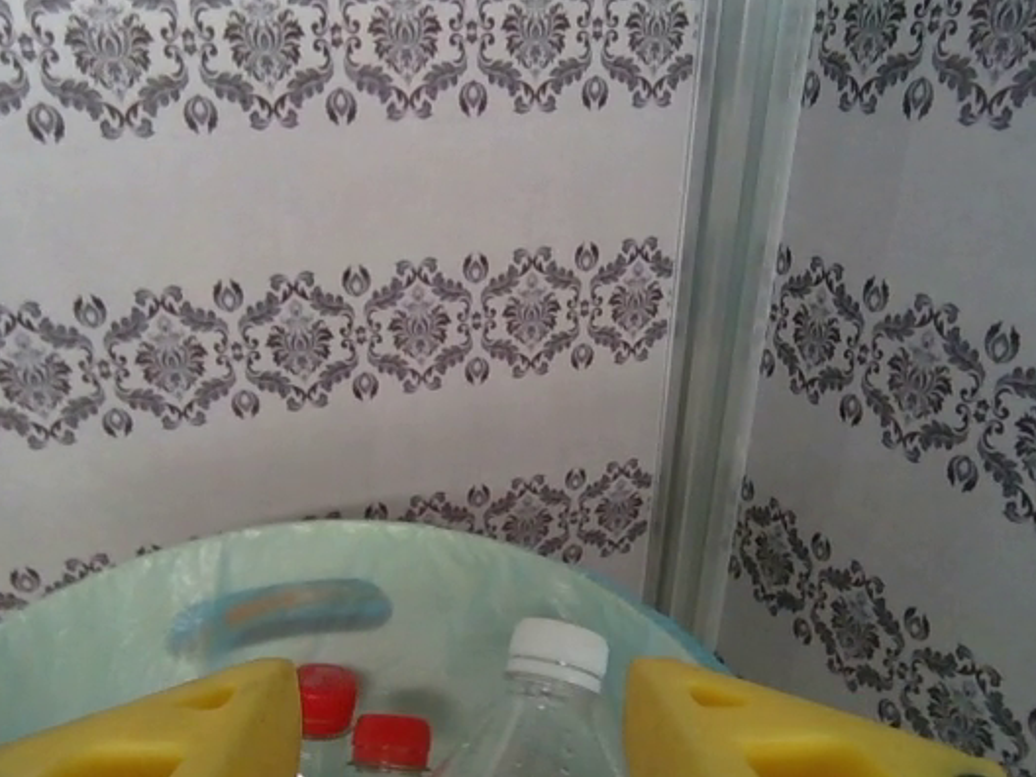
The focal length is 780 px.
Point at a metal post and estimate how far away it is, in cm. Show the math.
Position in the image: (732, 259)
Endpoints: (681, 278), (770, 287)
Span in pixels = √((770 - 681)² + (287 - 278)²) = 89 px
Actual span ≈ 4.5 cm
Depth = focal length · actual span / span in pixels = 780 · 4.5 / 89 = 39.4 cm
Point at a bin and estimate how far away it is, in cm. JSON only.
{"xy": [85, 652], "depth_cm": 27.2}
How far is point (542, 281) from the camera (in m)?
0.397
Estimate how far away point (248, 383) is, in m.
0.375
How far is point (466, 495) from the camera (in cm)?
44.0
